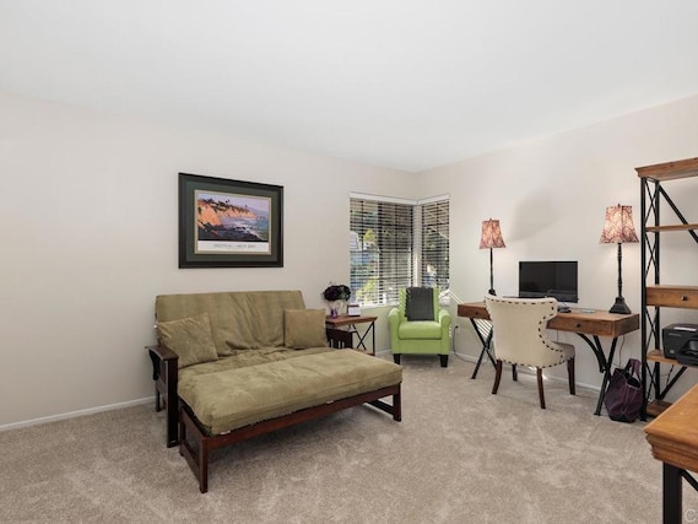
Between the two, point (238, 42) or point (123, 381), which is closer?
point (238, 42)

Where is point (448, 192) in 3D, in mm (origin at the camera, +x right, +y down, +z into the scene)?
(1213, -852, 4847)

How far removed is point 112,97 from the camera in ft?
9.58

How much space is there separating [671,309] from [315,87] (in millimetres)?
3173

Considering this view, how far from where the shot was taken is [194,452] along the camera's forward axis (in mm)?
2285

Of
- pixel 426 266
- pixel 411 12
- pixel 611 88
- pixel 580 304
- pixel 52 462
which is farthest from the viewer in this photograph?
pixel 426 266

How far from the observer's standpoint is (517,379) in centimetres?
378

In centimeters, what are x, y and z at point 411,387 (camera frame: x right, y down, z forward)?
(57, 113, 360)

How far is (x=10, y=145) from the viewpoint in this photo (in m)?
2.82

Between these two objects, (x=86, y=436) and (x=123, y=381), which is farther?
(x=123, y=381)

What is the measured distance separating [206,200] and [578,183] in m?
3.38

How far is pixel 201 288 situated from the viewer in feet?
11.9

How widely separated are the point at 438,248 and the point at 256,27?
354 cm

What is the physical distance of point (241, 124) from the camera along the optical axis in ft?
11.5

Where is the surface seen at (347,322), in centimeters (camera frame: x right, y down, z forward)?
(-1, 60, 398)

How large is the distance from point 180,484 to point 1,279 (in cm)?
195

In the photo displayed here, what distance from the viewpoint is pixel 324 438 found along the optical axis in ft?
8.54

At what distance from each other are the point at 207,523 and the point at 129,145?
282 centimetres

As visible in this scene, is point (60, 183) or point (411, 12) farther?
point (60, 183)

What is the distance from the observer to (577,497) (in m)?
1.92

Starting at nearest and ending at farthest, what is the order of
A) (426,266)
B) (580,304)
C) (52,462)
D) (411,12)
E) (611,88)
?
1. (411,12)
2. (52,462)
3. (611,88)
4. (580,304)
5. (426,266)

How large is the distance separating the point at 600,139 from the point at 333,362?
2973 mm

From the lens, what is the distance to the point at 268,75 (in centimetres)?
261
